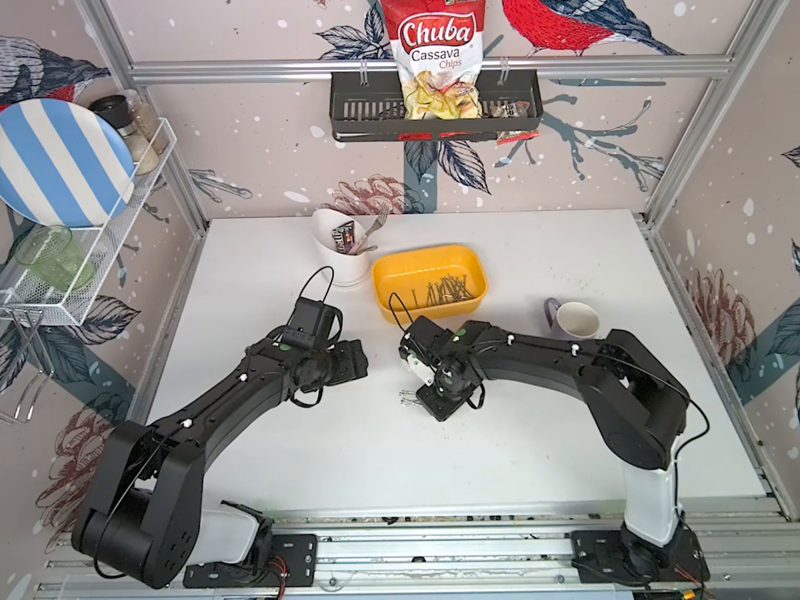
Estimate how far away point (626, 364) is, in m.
0.511
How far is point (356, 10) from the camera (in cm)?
89.5
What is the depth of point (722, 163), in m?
1.012
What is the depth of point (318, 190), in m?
1.224
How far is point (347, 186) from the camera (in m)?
1.217
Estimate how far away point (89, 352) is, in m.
0.867
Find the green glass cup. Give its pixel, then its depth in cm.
(49, 251), 70.3 cm
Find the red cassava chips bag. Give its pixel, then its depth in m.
(436, 34), 0.813 m
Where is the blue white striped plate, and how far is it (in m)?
(59, 164), 0.742 m
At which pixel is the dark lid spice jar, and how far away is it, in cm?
(117, 110), 80.4 cm
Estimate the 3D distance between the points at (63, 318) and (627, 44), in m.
1.087
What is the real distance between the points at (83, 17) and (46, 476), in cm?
78.2
